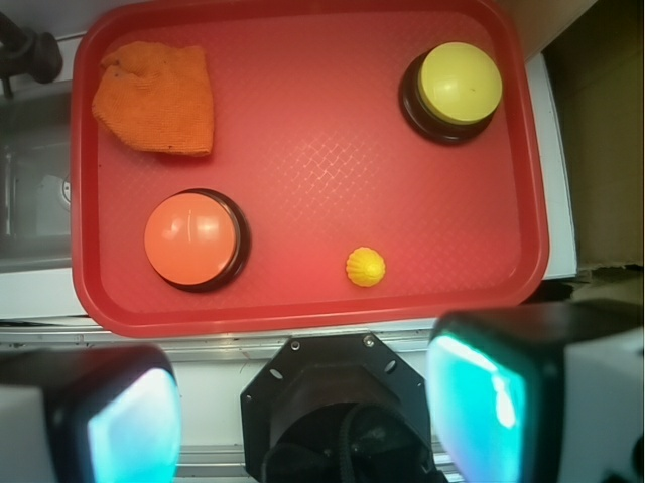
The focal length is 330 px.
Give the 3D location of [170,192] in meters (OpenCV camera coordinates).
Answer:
(-0.120, -0.048, 0.293)

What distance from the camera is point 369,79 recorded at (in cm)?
30.1

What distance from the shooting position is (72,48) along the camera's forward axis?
0.975 feet

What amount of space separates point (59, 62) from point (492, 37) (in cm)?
41.6

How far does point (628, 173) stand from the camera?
255 mm

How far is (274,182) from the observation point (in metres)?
0.295

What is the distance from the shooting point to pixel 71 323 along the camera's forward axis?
0.943ft

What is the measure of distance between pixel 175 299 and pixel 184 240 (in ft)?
0.209

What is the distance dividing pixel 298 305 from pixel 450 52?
24.8 centimetres

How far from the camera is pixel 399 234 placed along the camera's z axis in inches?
11.60

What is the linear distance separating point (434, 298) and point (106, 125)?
316 millimetres

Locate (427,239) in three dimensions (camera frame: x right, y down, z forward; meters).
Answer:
(0.108, -0.006, 0.295)

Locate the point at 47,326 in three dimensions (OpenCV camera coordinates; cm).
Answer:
(-23.6, 7.3, 28.7)

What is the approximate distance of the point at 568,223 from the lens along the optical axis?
30.3 cm

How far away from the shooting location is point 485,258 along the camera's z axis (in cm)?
29.6

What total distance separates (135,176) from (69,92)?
111mm

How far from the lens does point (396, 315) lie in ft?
0.918

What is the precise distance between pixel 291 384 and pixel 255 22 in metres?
0.324
